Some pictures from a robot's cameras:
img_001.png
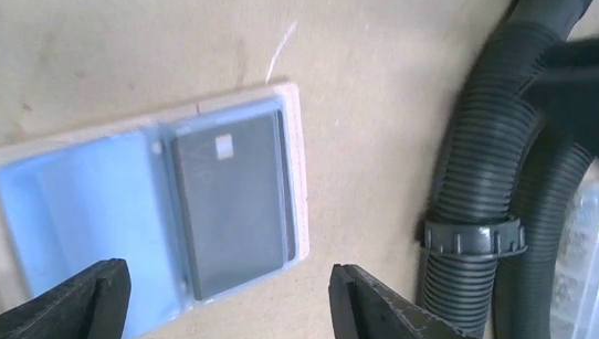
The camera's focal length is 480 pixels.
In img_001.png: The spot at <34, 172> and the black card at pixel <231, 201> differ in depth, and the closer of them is the spot at <34, 172>.
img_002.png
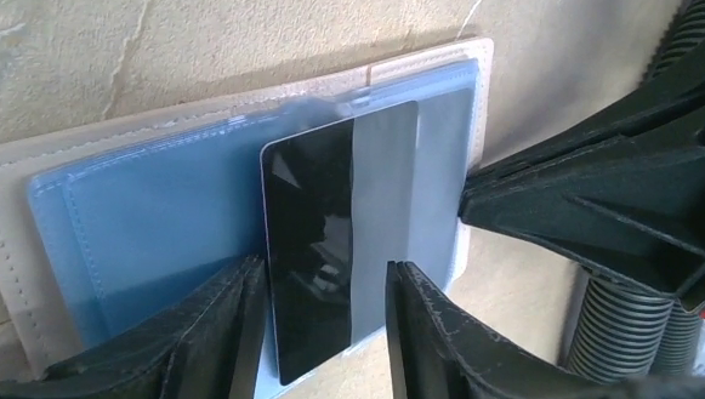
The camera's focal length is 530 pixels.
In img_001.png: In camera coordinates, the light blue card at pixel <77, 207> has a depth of 0.193 metres.
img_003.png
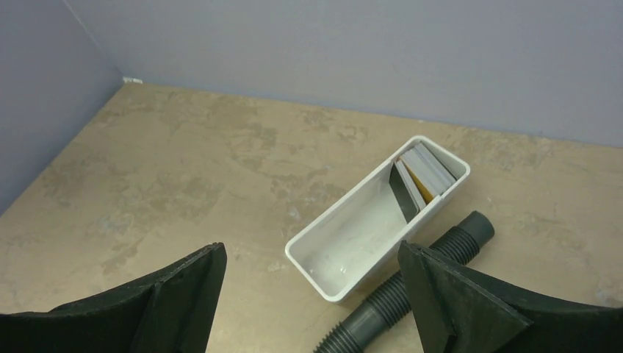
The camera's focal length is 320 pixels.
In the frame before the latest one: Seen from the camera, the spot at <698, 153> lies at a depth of 0.155 metres.
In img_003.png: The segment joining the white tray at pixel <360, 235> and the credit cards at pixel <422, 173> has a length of 0.126 metres.
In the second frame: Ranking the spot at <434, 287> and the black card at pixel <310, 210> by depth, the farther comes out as the black card at pixel <310, 210>.
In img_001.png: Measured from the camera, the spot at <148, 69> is 0.205 metres away.
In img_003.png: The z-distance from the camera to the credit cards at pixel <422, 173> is 0.450 metres.
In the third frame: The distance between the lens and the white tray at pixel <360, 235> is 0.468 metres.
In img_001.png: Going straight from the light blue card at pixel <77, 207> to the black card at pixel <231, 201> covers 0.073 metres.
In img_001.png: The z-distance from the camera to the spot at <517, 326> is 0.452 metres.
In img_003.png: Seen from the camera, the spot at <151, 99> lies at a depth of 0.720 metres.
